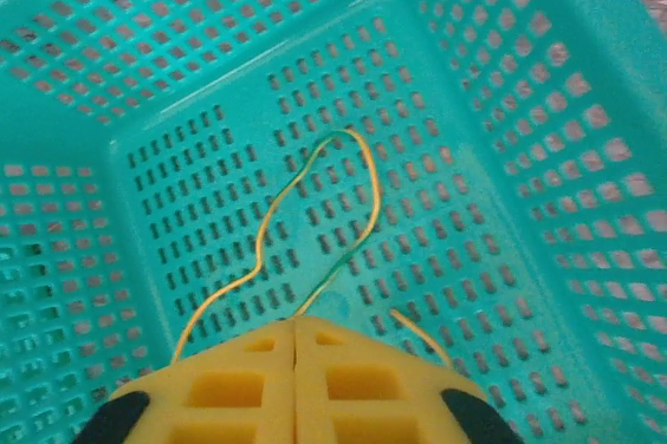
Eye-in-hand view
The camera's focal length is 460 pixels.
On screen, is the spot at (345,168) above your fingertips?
yes
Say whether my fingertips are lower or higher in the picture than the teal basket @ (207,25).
lower
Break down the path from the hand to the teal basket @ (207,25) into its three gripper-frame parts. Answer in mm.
41 to the left, 38 up and 168 forward
